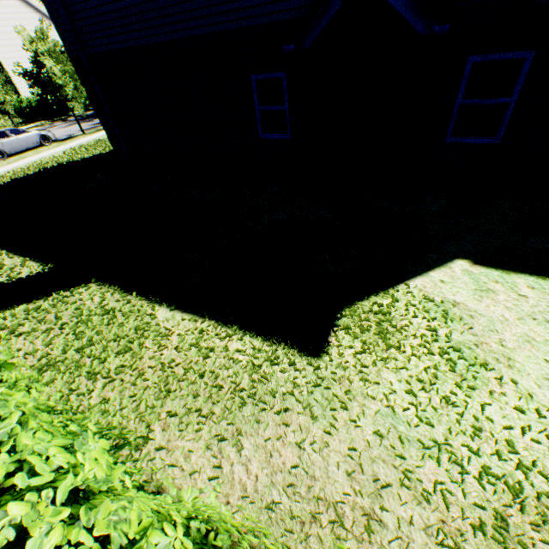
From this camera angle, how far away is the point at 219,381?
3750 mm

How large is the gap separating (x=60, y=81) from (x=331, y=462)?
26.1 meters

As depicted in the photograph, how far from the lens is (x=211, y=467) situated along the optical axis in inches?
118

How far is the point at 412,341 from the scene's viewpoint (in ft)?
12.7

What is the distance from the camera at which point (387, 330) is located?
4.03 meters

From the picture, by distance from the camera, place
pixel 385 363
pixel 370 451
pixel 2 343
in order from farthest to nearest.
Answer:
pixel 2 343 > pixel 385 363 > pixel 370 451

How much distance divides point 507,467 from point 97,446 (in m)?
3.53

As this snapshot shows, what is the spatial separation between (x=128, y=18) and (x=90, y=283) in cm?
789

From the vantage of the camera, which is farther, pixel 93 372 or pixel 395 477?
pixel 93 372

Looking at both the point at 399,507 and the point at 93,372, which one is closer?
the point at 399,507

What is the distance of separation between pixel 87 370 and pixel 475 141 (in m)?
8.78

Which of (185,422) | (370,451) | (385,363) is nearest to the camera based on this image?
(370,451)

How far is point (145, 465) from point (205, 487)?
41.9 inches

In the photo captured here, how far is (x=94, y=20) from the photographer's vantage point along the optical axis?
8430 mm

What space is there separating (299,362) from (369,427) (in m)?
1.13

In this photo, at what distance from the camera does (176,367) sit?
3988 millimetres

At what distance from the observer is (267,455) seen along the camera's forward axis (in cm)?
302

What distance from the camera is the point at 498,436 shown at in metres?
2.91

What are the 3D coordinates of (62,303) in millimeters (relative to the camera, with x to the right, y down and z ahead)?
(-4118, 557, 5324)

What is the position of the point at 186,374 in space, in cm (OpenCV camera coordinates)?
(-122, 139, 382)

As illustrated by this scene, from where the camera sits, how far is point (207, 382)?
3.71 meters

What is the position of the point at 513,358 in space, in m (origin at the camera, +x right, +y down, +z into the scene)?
(3.05, 1.08, 3.51)

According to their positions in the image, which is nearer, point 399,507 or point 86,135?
point 399,507
